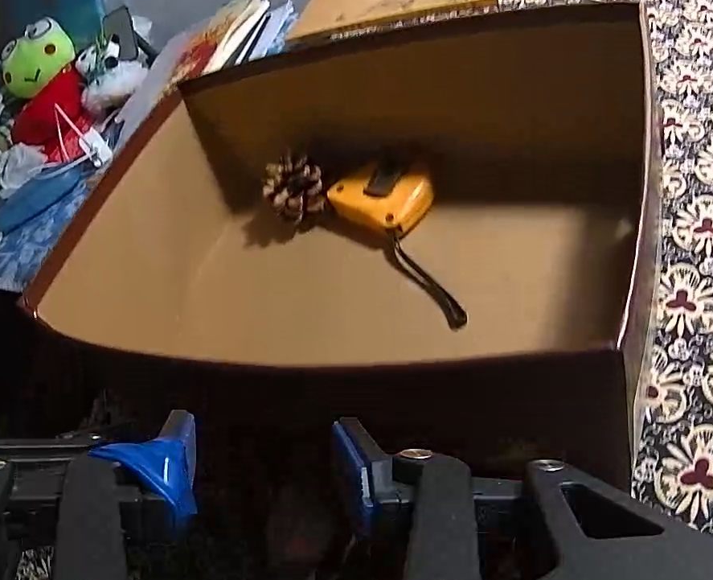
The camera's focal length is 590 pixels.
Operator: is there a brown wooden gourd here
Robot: no
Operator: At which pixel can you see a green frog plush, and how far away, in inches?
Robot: (x=43, y=79), 30.0 inches
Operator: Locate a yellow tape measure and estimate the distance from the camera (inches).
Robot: (x=382, y=198), 14.3 inches
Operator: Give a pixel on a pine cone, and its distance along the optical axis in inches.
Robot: (x=292, y=187), 15.4 inches
